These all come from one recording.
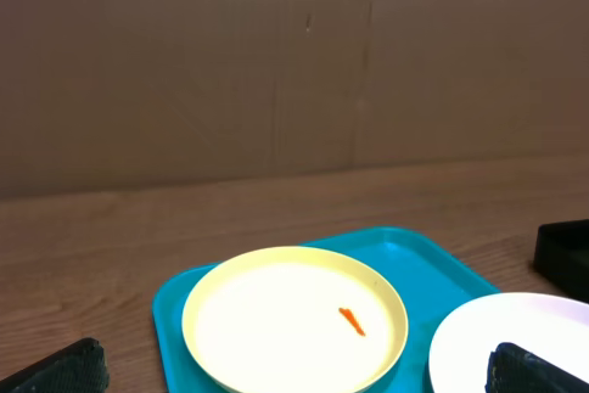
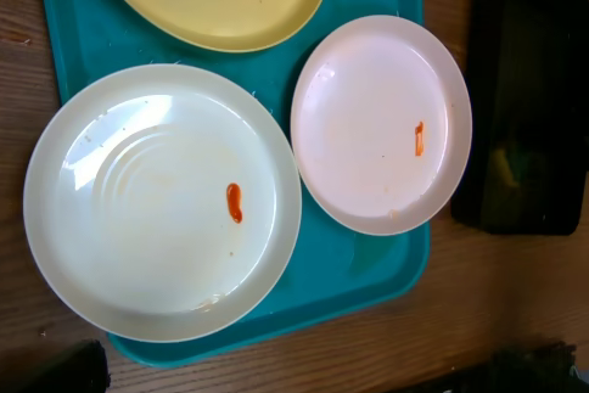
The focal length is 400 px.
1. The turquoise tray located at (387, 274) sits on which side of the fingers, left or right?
Right
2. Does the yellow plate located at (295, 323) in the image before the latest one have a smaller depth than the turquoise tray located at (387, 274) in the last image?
Yes
